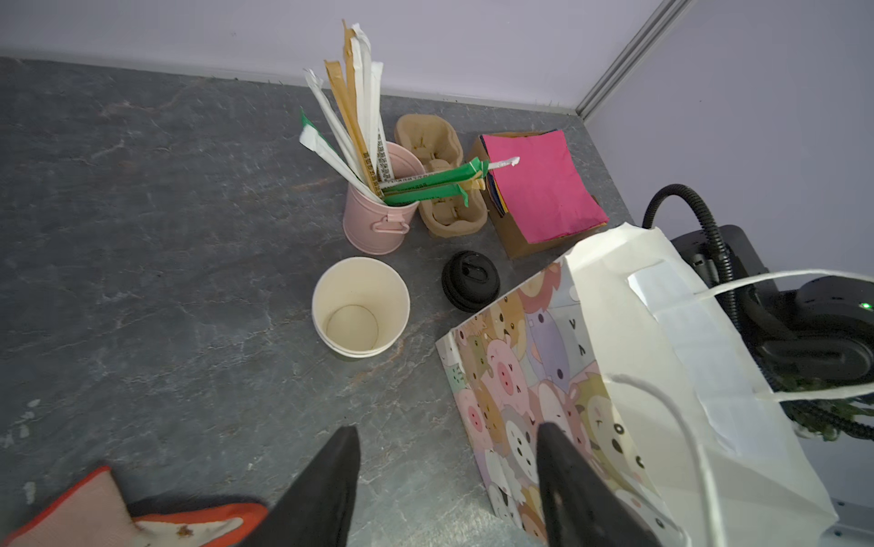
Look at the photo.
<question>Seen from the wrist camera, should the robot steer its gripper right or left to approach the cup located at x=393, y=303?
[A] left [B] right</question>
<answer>[A]</answer>
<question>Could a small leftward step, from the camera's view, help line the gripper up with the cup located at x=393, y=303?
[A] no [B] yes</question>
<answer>[B]</answer>
